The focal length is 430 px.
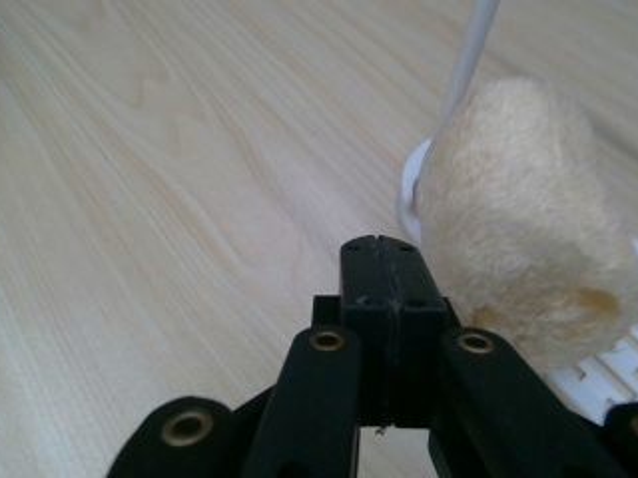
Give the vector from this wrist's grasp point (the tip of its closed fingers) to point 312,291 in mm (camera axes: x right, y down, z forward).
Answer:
(-15, 15, 63)

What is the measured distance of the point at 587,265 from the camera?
0.111m

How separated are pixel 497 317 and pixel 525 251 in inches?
0.78

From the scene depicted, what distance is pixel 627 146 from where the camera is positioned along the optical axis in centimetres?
21.1

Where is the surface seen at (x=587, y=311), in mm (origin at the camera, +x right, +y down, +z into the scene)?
(75, 20, 118)

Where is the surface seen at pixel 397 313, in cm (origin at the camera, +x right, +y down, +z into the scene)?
(1.4, 1.3, 7.5)

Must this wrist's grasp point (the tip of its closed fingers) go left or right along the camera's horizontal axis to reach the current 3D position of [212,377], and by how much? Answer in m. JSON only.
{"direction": "left", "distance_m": 0.051}

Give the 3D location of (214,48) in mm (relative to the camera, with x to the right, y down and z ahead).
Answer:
(-60, -110, 252)

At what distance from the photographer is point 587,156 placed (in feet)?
0.435

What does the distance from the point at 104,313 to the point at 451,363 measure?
0.150 meters

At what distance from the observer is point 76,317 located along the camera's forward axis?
172 millimetres

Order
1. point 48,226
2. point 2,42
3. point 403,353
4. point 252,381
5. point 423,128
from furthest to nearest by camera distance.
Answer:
point 2,42 > point 423,128 > point 48,226 > point 252,381 > point 403,353

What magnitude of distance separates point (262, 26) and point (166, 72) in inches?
2.55

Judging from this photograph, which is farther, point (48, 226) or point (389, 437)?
point (48, 226)

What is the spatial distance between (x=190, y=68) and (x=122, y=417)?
0.182 m

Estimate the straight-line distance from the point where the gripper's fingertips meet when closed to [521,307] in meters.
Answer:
0.048

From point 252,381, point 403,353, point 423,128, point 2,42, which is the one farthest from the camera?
point 2,42

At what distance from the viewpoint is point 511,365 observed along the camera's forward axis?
64 millimetres

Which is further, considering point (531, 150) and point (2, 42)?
point (2, 42)

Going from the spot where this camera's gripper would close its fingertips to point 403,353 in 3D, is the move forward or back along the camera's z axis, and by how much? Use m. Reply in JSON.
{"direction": "back", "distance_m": 0.037}

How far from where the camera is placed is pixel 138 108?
0.750ft

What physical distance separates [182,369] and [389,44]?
20.7 centimetres

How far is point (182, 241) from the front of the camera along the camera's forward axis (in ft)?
0.615

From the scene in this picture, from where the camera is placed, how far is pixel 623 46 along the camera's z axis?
9.79 inches

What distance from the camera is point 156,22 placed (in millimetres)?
265

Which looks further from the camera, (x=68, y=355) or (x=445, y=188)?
(x=68, y=355)

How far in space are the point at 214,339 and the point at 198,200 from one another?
0.066 metres
